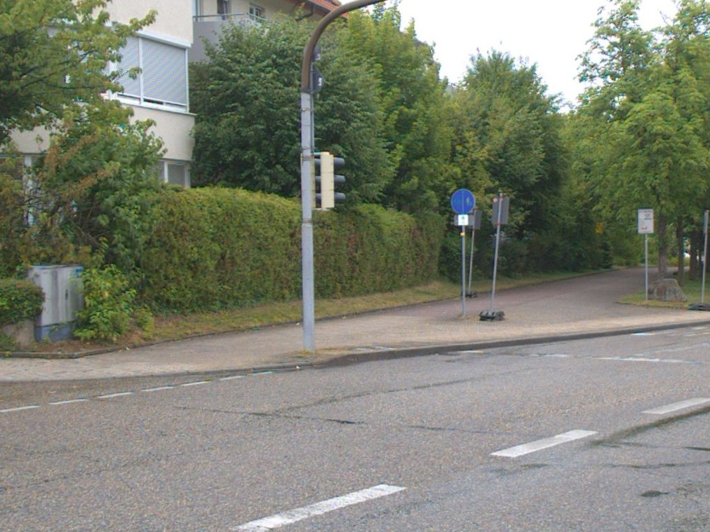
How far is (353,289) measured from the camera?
3068cm

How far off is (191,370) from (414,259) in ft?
68.6

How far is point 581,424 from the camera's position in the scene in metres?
10.5

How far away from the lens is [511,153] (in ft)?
143

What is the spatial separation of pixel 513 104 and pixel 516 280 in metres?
7.16

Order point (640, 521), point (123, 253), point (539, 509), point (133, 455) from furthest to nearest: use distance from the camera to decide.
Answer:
point (123, 253) → point (133, 455) → point (539, 509) → point (640, 521)

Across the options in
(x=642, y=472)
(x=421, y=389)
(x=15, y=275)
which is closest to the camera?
(x=642, y=472)

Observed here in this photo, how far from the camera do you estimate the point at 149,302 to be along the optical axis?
67.7 ft

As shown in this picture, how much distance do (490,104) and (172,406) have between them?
33.8 metres

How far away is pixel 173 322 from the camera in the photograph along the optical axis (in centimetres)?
2077

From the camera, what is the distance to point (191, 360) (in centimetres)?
1704

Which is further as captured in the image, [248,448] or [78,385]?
[78,385]

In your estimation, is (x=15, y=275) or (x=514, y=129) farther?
(x=514, y=129)

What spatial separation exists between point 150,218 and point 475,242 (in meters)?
27.5

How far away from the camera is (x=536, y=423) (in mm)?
10681

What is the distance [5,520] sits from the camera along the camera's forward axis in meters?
7.20

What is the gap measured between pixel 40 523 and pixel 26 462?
236 centimetres

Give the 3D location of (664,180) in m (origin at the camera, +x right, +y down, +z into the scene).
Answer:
(9.70, -2.56, 34.81)

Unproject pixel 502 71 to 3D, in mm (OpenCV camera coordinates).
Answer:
(6452, -8092, 49138)

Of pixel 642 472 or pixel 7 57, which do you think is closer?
pixel 642 472

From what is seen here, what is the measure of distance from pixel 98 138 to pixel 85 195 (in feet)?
7.44

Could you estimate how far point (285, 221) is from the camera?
26.0m

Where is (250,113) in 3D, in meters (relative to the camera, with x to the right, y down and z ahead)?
(-2.61, -3.66, 29.02)
